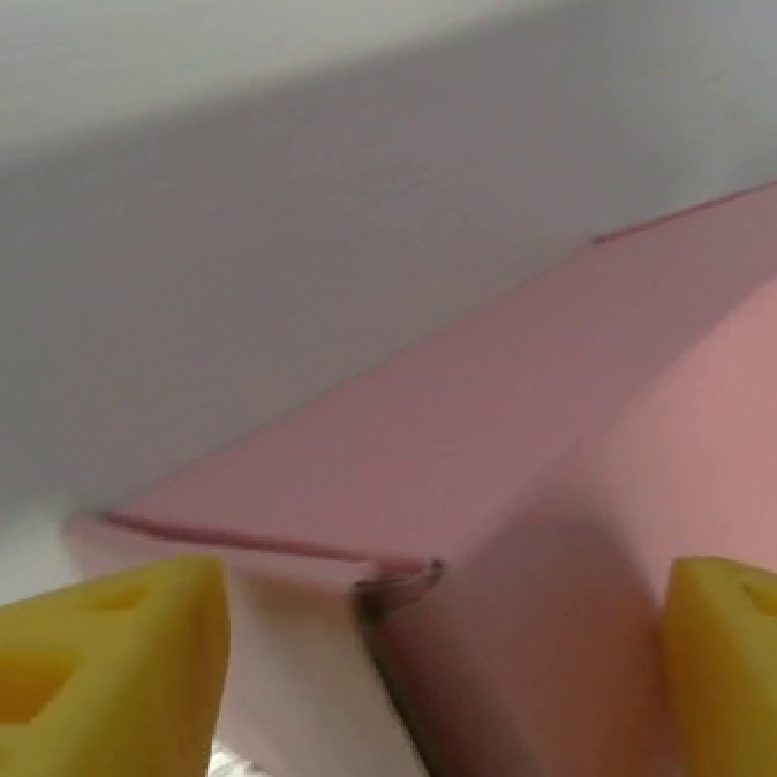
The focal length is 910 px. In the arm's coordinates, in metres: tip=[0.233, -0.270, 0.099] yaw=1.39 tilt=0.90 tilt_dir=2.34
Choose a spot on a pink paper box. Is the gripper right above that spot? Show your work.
Pink paper box: pixel (752, 374)
Spot straight below the gripper: (444, 600)
Gap right in the image: about 0.043 m
Gap up in the image: about 0.025 m
Image right, in the arm's axes = (cos(yaw), sin(yaw)) = (cos(1.39), sin(1.39)) = (0.180, 0.984)
Image up, in the arm's axes = (-sin(yaw), cos(yaw)) = (-0.984, 0.180)
Move = gap right * image right + gap up * image up = 0.043 * (0.180, 0.984) + 0.025 * (-0.984, 0.180) = (-0.017, 0.047) m
New position = tip + move = (0.233, -0.270) + (-0.017, 0.047) = (0.216, -0.223) m
Length of the move = sqrt((-0.017)^2 + 0.047^2) = 0.050 m
Lined up (within 0.02 m)? 0.050 >= 0.02, so no
